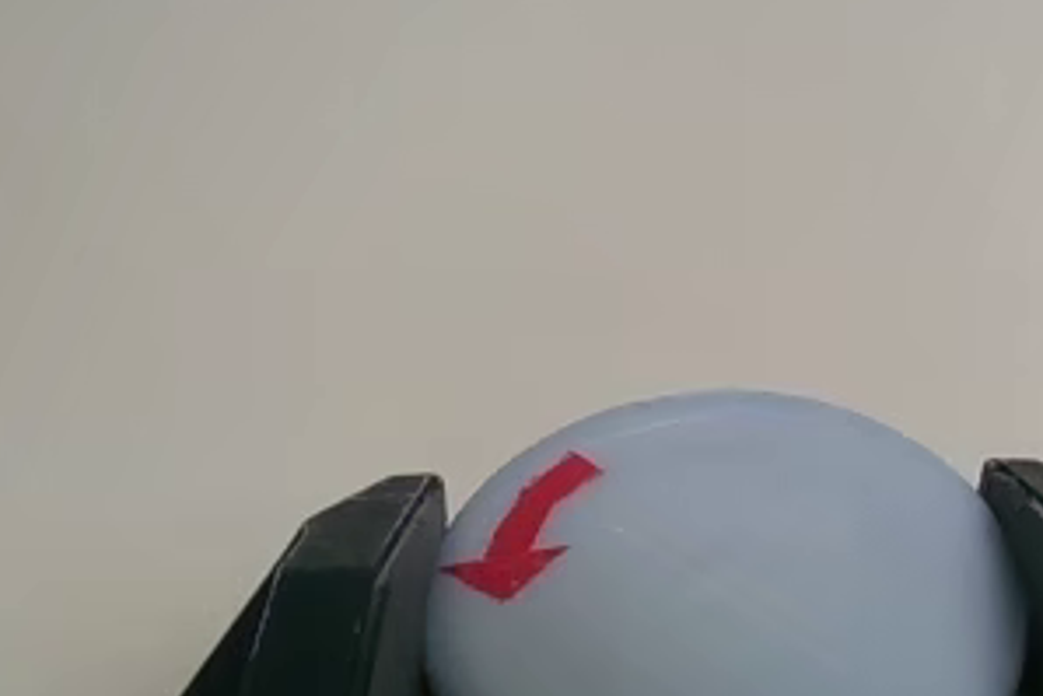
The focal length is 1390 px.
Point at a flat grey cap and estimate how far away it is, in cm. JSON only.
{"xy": [726, 627], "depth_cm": 10.9}
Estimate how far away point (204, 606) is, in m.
0.25
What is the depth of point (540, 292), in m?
0.29
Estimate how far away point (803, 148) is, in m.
0.32
